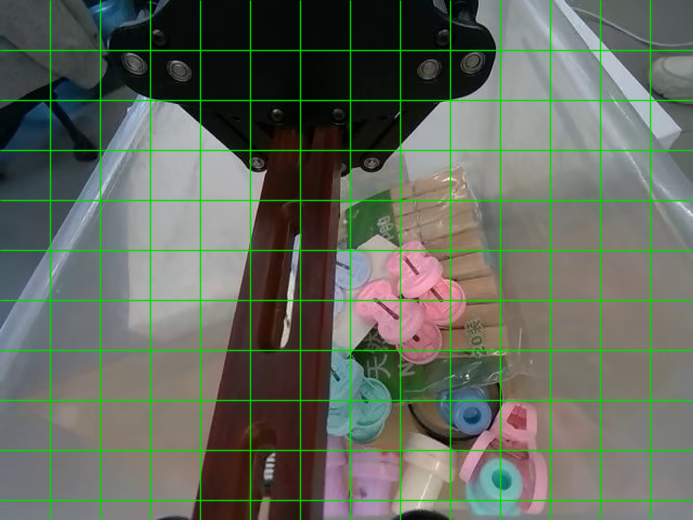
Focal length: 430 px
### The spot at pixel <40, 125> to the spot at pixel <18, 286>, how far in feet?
2.2 feet

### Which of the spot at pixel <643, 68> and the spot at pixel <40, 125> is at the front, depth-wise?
the spot at pixel <643, 68>

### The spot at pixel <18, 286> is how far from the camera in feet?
3.9 feet

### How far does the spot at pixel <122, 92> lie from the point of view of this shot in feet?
4.8 feet

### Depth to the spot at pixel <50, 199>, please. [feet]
4.3 feet

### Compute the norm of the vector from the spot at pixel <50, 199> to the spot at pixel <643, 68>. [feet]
5.5 feet

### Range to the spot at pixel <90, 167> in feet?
4.4 feet

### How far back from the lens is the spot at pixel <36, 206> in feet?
4.3 feet

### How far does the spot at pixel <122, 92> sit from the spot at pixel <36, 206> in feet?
1.6 feet

